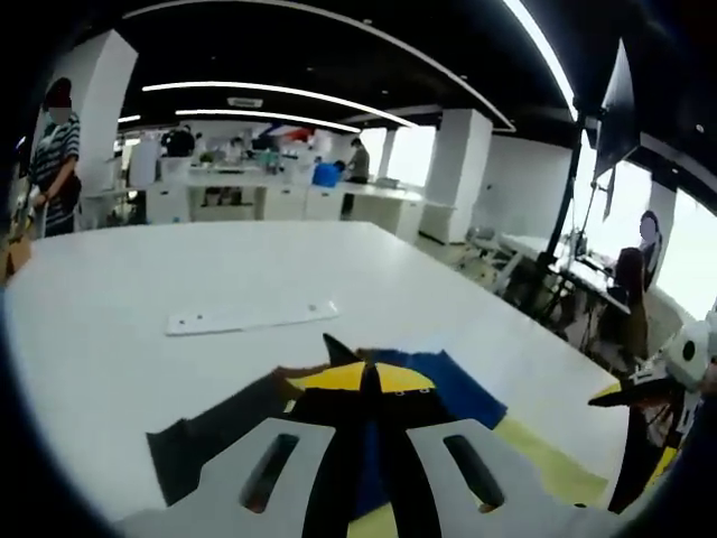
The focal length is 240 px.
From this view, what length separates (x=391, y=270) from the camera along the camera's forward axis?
0.630 metres

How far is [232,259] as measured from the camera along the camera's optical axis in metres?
0.502

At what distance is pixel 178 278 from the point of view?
374 millimetres

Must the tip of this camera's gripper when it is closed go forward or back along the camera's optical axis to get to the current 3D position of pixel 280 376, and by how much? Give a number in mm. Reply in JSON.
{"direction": "forward", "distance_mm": 125}

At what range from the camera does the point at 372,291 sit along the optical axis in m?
0.504

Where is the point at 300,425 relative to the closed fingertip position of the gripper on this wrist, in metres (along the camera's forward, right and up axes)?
(-0.065, -0.018, 0.001)

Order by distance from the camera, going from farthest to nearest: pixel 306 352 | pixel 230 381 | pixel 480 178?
1. pixel 480 178
2. pixel 306 352
3. pixel 230 381

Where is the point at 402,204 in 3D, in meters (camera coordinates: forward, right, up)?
(2.826, 0.410, 0.733)

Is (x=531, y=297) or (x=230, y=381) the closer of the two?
(x=230, y=381)

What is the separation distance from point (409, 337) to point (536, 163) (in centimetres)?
485.6

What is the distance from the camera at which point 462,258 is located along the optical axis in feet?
11.691

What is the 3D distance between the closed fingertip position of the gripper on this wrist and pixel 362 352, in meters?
0.205

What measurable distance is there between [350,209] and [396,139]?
3.268 metres

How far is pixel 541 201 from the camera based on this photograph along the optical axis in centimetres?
346.3

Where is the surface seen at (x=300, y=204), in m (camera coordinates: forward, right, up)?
(2.163, -0.652, 0.574)

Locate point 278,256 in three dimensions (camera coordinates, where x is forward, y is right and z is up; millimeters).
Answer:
(570, -228, 22)

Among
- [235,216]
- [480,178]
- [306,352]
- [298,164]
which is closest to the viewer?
[306,352]

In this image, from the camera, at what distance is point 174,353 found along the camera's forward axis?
0.726 feet

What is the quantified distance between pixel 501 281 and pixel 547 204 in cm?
281.7

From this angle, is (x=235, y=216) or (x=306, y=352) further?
(x=235, y=216)

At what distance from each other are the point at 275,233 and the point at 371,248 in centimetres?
31.7

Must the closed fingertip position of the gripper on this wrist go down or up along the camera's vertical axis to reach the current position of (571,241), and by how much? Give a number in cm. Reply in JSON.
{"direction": "up", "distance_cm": 11.7}

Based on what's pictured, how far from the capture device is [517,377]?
1.008 ft

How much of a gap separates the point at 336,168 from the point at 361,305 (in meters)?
2.263

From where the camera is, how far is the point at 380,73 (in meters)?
3.019

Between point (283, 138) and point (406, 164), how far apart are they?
10.643 ft

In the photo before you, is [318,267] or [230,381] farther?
[318,267]
